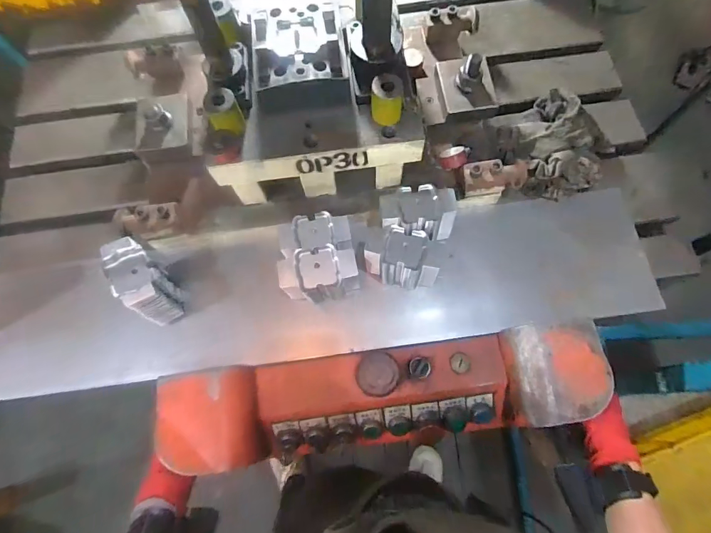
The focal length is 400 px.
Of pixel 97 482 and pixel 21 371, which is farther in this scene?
pixel 97 482

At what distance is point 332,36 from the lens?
51.2 cm

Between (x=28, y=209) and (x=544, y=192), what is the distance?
838mm

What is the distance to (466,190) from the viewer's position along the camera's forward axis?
597mm

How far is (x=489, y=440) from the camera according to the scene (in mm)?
1257

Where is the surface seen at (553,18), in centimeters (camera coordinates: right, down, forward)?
(36.9, -46.0, 74.5)

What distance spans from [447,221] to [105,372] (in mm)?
562

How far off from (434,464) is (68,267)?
105.6 cm

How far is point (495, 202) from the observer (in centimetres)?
63.5

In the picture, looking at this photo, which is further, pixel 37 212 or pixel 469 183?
pixel 37 212

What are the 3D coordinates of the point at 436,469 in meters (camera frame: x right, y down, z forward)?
(0.239, 0.601, 1.183)

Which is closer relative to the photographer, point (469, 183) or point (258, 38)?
point (258, 38)

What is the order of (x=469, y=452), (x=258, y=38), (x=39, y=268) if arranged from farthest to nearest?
1. (x=469, y=452)
2. (x=39, y=268)
3. (x=258, y=38)

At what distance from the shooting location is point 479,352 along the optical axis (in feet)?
1.888

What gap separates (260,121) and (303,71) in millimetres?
87

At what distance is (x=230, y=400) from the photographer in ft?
1.779

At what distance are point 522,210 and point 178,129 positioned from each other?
553 millimetres

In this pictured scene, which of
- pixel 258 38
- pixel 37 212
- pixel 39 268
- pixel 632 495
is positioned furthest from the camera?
pixel 37 212

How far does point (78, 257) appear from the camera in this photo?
0.623m

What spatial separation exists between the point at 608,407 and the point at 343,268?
380 mm

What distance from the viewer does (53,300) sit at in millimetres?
589

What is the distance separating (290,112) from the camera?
0.544m

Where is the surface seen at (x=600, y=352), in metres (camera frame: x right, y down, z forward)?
(0.320, 0.112, 0.524)
